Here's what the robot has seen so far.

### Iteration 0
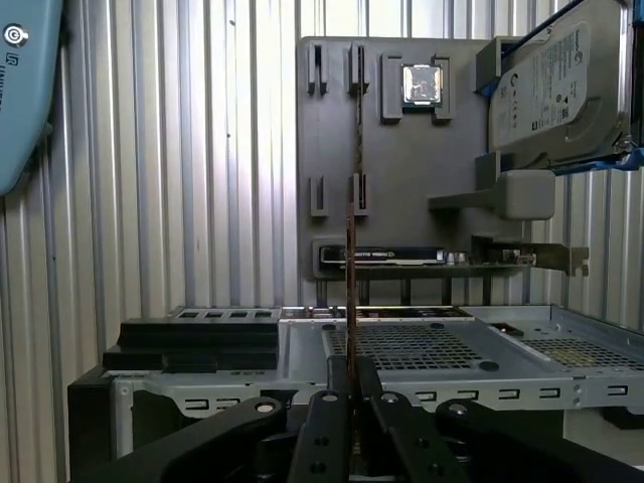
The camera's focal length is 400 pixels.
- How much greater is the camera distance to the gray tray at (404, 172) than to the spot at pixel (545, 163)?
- 75mm
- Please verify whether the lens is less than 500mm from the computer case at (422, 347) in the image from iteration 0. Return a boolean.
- True
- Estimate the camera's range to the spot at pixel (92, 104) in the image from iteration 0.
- 338mm

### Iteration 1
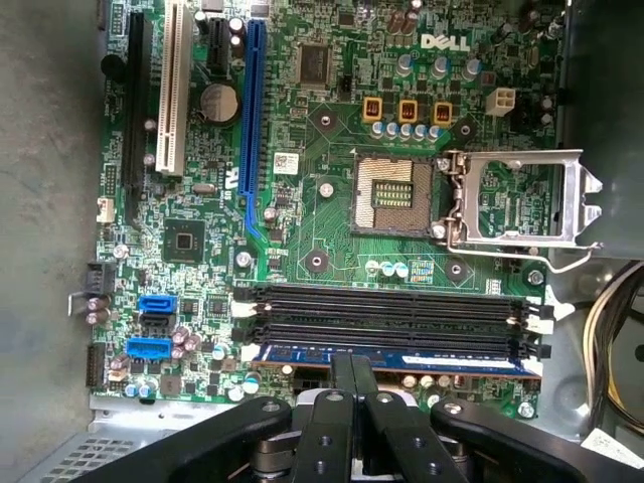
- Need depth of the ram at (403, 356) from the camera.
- 202mm
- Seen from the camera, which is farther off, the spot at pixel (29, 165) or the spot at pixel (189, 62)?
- The spot at pixel (189, 62)
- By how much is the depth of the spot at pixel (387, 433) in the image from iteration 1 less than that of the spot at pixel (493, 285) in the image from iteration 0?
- 284mm
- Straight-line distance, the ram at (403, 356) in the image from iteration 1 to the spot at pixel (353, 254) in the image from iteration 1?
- 59mm
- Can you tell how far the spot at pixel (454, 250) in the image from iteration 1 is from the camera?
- 209mm
